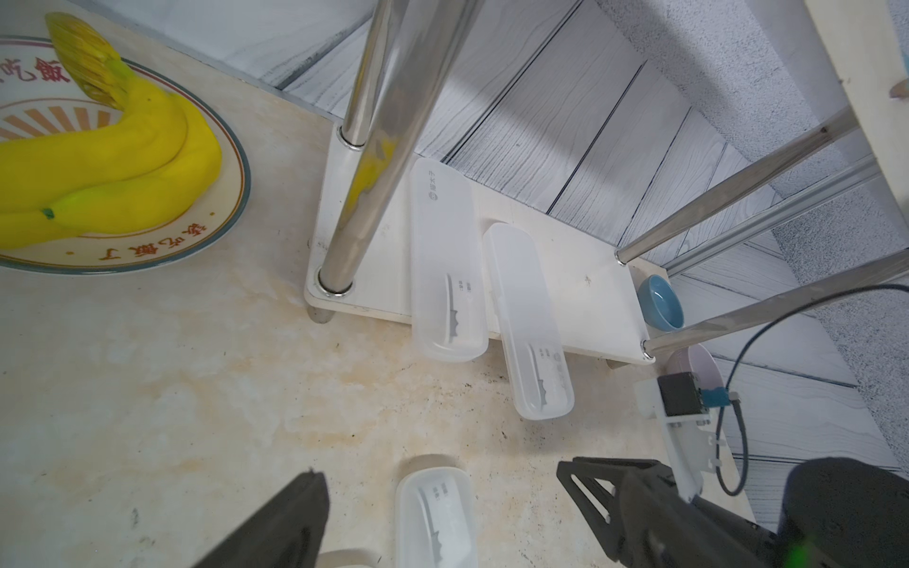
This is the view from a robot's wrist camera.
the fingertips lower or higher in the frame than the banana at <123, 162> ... lower
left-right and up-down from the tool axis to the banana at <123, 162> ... left: 8.9 inches, up: 2.8 inches
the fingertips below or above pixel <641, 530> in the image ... above
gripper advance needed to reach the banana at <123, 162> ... 6.5 inches
